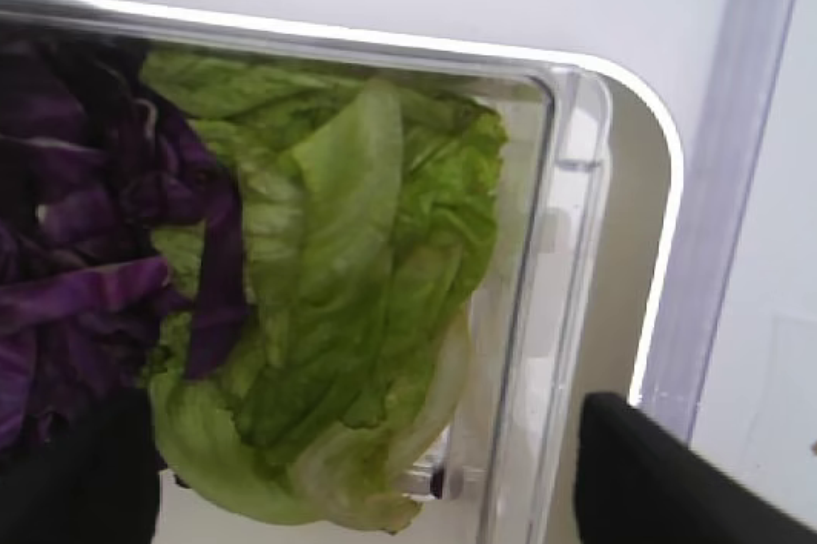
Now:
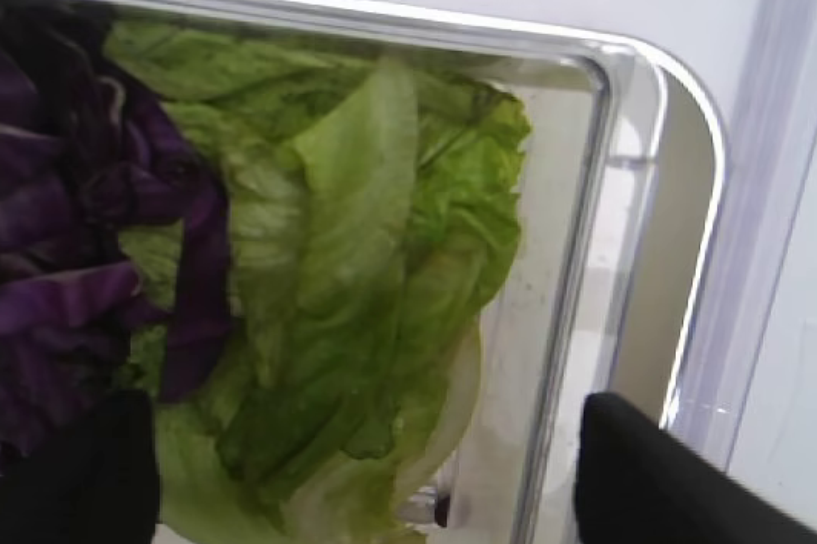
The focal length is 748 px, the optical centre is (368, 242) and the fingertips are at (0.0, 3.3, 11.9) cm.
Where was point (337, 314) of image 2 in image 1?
[334, 301]
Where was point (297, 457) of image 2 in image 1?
[299, 424]
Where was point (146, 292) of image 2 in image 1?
[174, 283]
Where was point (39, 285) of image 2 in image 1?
[84, 276]
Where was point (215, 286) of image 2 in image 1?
[233, 278]
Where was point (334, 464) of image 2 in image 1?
[332, 433]
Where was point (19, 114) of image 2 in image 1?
[70, 131]
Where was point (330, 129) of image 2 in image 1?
[324, 140]
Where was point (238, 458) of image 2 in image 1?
[250, 427]
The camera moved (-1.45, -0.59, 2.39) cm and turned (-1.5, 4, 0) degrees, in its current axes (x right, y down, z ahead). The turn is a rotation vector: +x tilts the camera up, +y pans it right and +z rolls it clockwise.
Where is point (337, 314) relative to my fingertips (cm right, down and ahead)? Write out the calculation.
Match in image 1: (334, 301)
Lens distortion: small
With the camera's turn undone = (334, 301) rotated by (1.5, -4, 0) degrees = (282, 282)
Parallax in x = 282 - 337 = -55 px
Pixels from centre = 282 - 368 = -86 px
Depth = (focal length × move right - pixels from centre × move ahead) / parallax = (748 × (-1.45) - (-86) × 2.39) / (-55) = (-1084.6 - (-205.54)) / (-55) = -879.06 / (-55) = 16.0 cm
Right of the camera = (x - centre x) × depth / focal length = (337 - 368) × 16.0 / 748 = -0.7 cm
Down from the camera = (y - centre y) × depth / focal length = (314 - 242) × 16.0 / 748 = 1.5 cm
From the fingertips = (right, down, depth) - fingertips = (-0.7, 1.5, 16.0) - (0.0, 3.3, 11.9) = (-0.7, -1.8, 4.1) cm
Between the fingers? no
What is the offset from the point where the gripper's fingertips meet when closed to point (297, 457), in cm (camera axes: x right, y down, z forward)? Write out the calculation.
Match in image 1: (299, 424)
Lens distortion: small
With the camera's turn undone = (299, 424) rotated by (1.5, -4, 0) degrees = (246, 405)
Parallax in y = 405 - 457 = -52 px
Pixels from centre = 405 - 242 = 163 px
Depth = (focal length × move down - pixels from centre × move ahead) / parallax = (748 × (-0.59) - 163 × 2.39) / (-52) = (-441.32 - 389.57) / (-52) = -830.89 / (-52) = 16.0 cm
Right of the camera = (x - centre x) × depth / focal length = (297 - 368) × 16.0 / 748 = -1.5 cm
Down from the camera = (y - centre y) × depth / focal length = (457 - 242) × 16.0 / 748 = 4.6 cm
From the fingertips = (right, down, depth) - fingertips = (-1.5, 4.6, 16.0) - (0.0, 3.3, 11.9) = (-1.5, 1.3, 4.1) cm
Between the fingers? no
